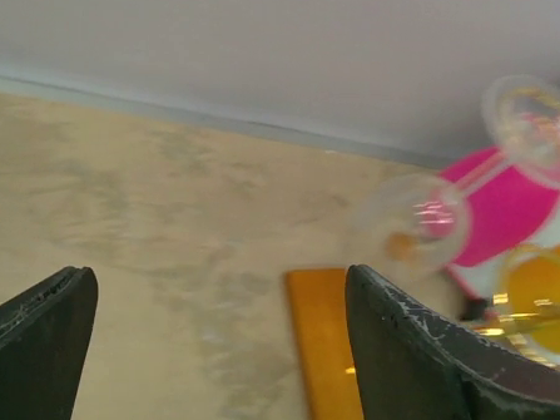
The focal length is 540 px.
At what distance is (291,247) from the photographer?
60.5cm

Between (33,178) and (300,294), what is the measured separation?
0.29m

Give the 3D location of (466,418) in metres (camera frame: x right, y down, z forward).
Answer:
(0.024, 0.027, 0.073)

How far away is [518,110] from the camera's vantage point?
29.7 cm

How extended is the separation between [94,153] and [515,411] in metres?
0.55

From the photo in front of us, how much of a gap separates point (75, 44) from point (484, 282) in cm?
52.5

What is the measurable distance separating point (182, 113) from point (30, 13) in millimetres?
195

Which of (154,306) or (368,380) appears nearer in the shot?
(368,380)

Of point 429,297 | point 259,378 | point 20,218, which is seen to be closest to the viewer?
point 20,218

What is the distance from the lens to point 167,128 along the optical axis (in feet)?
1.98

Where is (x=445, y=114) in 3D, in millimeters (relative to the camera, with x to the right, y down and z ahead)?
(209, -121, 691)

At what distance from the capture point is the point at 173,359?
0.50 metres

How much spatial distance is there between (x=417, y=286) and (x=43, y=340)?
589 millimetres

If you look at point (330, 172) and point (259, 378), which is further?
point (330, 172)

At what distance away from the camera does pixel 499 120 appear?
290 mm

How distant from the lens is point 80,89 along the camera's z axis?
22.69 inches

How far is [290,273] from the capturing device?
22.53 inches

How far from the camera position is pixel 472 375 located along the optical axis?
77 millimetres

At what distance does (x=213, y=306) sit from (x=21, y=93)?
0.30m

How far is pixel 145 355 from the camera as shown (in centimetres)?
49.0

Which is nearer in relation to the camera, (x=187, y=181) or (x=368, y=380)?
(x=368, y=380)

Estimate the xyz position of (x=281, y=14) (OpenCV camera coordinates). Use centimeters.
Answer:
(0.1, -19.0, 51.6)

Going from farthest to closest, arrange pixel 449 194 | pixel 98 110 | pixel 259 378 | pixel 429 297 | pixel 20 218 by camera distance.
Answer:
1. pixel 429 297
2. pixel 98 110
3. pixel 259 378
4. pixel 20 218
5. pixel 449 194
